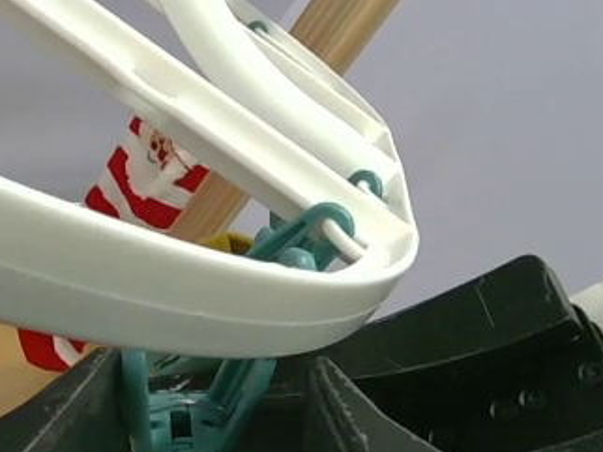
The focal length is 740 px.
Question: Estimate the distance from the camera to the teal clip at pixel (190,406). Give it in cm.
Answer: I'd say 16.0 cm.

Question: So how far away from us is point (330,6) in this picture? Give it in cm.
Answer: Point (330,6) sits about 48.9 cm away.

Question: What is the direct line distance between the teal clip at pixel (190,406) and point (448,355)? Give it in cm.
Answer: Best guess: 6.7 cm.

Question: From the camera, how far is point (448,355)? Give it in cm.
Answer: It's roughly 18.5 cm from the lens.

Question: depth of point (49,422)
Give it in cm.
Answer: Close to 9.7 cm.

